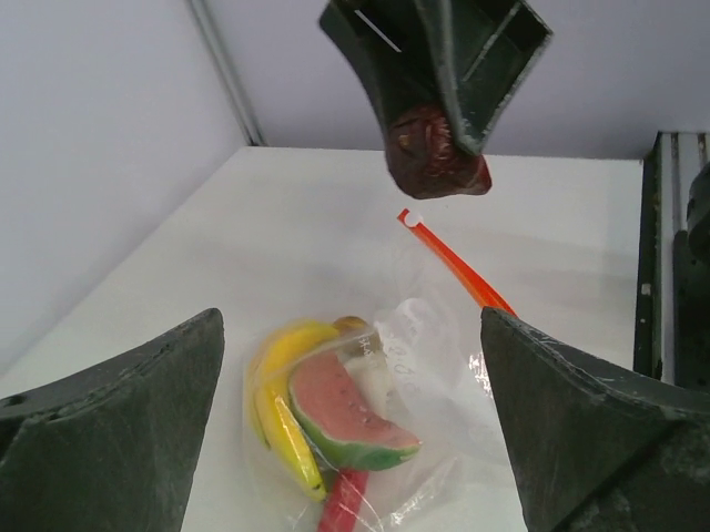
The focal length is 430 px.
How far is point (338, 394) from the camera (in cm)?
37.2
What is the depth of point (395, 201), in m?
0.633
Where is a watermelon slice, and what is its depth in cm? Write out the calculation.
Location: (353, 438)
Opposite edges: (295, 370), (389, 467)
Size in the image = sqrt((389 - 295)**2 + (467 - 370)**2) = 135 px
Actual size ~ 11.4 cm
Distance from the camera = focal length * actual size / size in the image = 430 * 11.4 / 135 = 36.3 cm
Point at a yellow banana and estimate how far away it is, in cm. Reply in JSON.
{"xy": [292, 343], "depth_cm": 40.5}
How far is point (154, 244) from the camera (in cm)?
69.7
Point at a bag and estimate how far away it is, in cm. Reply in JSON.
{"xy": [368, 410], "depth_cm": 35.9}
